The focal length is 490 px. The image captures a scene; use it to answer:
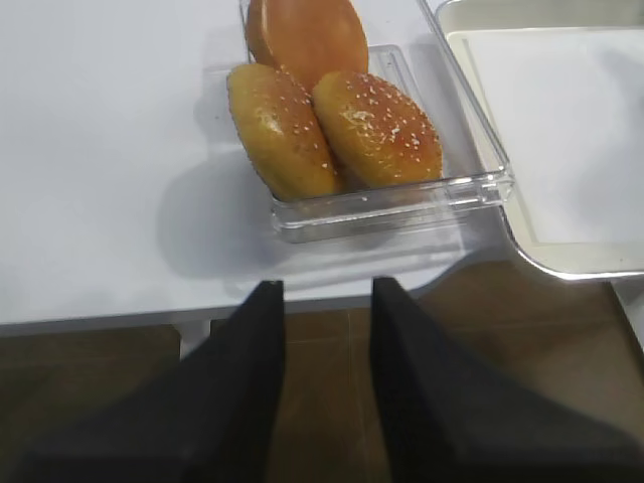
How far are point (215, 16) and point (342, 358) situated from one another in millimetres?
834

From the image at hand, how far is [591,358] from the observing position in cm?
109.0

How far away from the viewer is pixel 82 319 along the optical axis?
0.887 feet

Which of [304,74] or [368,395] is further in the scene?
[368,395]

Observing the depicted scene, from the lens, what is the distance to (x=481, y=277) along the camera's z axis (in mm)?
1178

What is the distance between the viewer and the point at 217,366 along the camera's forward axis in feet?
0.263

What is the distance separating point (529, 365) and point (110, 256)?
102.3 cm

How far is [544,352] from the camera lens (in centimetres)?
109.3

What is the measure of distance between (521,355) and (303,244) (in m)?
0.958

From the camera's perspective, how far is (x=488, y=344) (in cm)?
109.9

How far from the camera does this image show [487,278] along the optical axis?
117.7 centimetres

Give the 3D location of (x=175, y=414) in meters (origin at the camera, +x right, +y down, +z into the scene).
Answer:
(-0.019, 0.026, 0.066)

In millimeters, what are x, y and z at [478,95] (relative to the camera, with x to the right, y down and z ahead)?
(115, -92, 368)

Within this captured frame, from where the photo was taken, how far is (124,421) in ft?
0.208

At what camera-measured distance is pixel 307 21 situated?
319 millimetres

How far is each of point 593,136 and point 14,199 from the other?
1.264 feet

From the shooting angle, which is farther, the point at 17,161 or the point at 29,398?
the point at 29,398

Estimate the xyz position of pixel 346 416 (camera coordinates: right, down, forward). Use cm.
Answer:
(4.9, 40.9, 102.7)

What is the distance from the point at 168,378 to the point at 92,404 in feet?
3.655

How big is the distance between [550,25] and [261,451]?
1.422ft

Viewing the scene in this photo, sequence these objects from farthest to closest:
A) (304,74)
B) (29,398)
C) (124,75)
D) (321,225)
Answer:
(29,398), (124,75), (304,74), (321,225)

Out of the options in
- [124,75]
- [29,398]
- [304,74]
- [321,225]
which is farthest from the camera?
[29,398]
